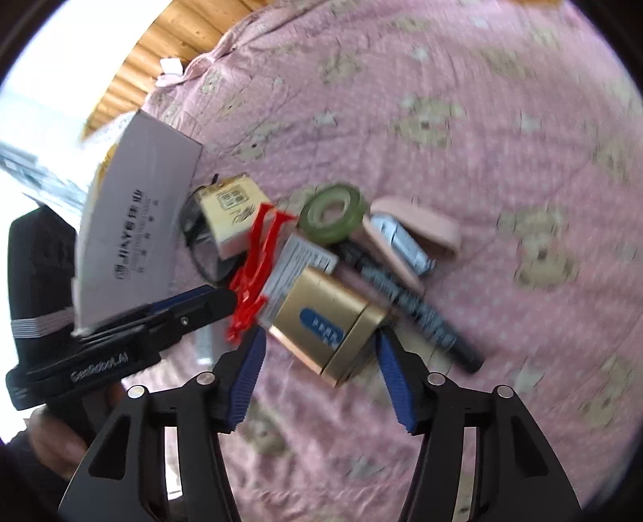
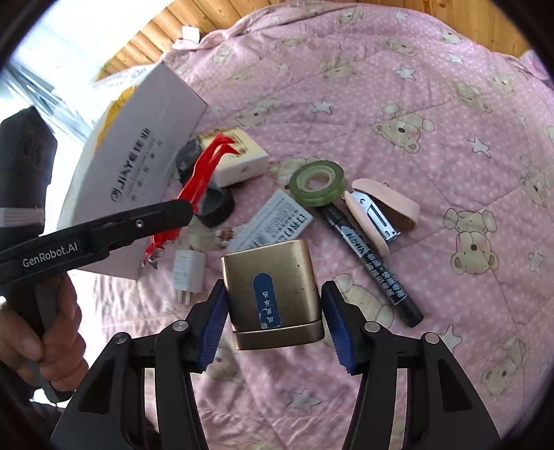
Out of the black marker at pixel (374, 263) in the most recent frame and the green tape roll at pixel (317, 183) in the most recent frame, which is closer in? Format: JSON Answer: {"value": "black marker"}
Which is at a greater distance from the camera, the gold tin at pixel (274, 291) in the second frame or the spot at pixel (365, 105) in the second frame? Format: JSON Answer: {"value": "spot at pixel (365, 105) in the second frame"}
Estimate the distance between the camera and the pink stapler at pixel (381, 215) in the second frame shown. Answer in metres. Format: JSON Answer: {"value_m": 0.143}
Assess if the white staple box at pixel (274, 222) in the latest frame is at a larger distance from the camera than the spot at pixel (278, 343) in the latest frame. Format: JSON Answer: {"value": true}
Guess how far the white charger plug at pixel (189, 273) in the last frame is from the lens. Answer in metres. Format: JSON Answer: {"value_m": 0.197}
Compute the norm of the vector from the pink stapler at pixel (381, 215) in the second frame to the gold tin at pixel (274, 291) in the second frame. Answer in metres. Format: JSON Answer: {"value_m": 0.098}
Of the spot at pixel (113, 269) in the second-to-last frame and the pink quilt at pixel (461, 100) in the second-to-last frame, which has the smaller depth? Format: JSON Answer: {"value": "pink quilt at pixel (461, 100) in the second-to-last frame"}
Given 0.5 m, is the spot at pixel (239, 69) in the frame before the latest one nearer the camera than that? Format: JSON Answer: {"value": true}
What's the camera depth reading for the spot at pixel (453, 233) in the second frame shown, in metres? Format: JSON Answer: {"value_m": 0.128}
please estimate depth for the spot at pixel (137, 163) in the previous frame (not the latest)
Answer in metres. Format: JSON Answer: {"value_m": 0.216}
